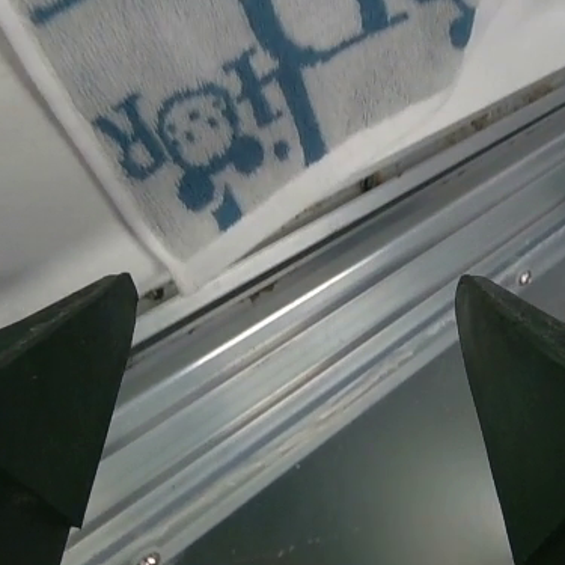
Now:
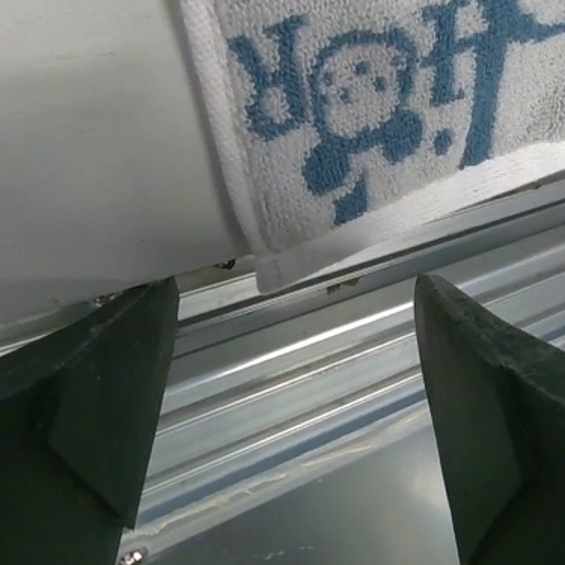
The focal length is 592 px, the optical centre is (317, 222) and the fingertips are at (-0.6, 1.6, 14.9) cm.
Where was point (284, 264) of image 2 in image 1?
[193, 270]
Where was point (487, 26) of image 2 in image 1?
[278, 63]
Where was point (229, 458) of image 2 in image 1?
[209, 456]
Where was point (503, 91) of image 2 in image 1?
[314, 102]
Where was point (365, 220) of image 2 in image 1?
[245, 222]
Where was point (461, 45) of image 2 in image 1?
[264, 80]
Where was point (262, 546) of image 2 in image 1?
[271, 542]
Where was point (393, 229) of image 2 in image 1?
[273, 224]
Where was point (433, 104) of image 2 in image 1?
[260, 126]
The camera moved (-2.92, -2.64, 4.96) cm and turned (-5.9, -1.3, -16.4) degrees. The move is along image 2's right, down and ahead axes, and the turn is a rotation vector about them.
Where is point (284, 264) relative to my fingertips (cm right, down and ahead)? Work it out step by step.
Same point in image 1: (193, 270)
Lens distortion: small
With the camera's turn undone = (193, 270) rotated by (5.9, 1.3, 16.4) degrees = (207, 175)
Disparity in y = 175 - 264 = -89 px
Pixels from centre = 175 - 222 = -47 px
Depth = (focal length * move down - pixels from centre * move ahead) / disparity = (592 * (-2.64) - (-47) * 4.96) / (-89) = (-1562.88 - (-233.12)) / (-89) = -1329.76 / (-89) = 14.9 cm
Right of the camera = (x - centre x) * depth / focal length = (284 - 317) * 14.9 / 592 = -0.8 cm
Down from the camera = (y - centre y) * depth / focal length = (264 - 222) * 14.9 / 592 = 1.1 cm
From the fingertips = (right, down, depth) - fingertips = (-0.8, 1.1, 14.9) - (-0.6, 1.6, 14.9) = (-0.2, -0.5, 0.0) cm
Would the fingertips close on that exact spot? yes
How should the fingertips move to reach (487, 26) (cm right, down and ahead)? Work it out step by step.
Same point in image 1: (278, 63)
Lens distortion: small
With the camera's turn undone = (278, 63) rotated by (5.9, 1.3, 16.4) degrees = (347, -6)
Disparity in x = 347 - 487 = -140 px
Pixels from centre = 347 - 317 = 30 px
Depth = (focal length * move right - pixels from centre * move ahead) / disparity = (592 * (-2.92) - 30 * 4.96) / (-140) = (-1728.64 - 148.8) / (-140) = -1877.44 / (-140) = 13.4 cm
Right of the camera = (x - centre x) * depth / focal length = (487 - 317) * 13.4 / 592 = 3.8 cm
Down from the camera = (y - centre y) * depth / focal length = (26 - 222) * 13.4 / 592 = -4.4 cm
From the fingertips = (right, down, depth) - fingertips = (3.8, -4.4, 13.4) - (-0.6, 1.6, 14.9) = (4.4, -6.0, -1.5) cm
Would the fingertips close on that exact spot? no
